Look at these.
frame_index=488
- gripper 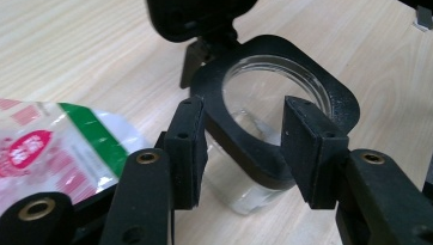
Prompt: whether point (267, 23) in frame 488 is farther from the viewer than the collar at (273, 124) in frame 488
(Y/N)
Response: Y.

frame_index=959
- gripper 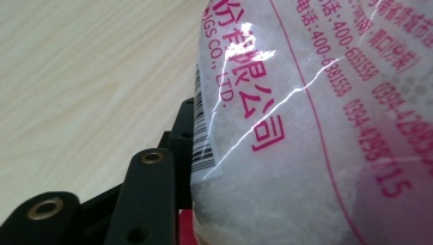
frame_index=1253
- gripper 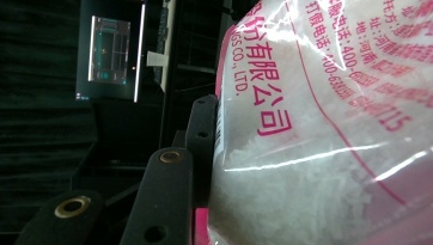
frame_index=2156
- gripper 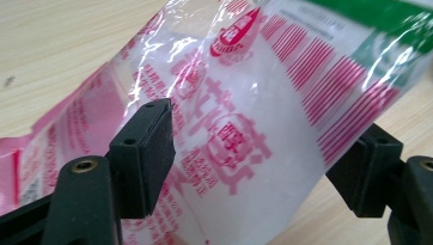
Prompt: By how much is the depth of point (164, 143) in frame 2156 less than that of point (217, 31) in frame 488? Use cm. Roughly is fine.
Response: 5 cm.

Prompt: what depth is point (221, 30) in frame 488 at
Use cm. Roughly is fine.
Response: 14 cm.

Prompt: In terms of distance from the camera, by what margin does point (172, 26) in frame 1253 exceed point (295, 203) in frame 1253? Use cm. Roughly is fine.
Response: 111 cm.

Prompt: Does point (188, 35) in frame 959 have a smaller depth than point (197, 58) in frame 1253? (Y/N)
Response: Y.

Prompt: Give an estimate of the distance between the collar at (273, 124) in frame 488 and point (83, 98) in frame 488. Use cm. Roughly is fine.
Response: 16 cm.

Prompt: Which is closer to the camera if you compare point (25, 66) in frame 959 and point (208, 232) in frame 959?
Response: Point (208, 232) in frame 959.

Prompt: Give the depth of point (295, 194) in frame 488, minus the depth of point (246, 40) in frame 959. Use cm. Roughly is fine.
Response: 10 cm.

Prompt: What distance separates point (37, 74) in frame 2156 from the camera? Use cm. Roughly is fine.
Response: 26 cm.

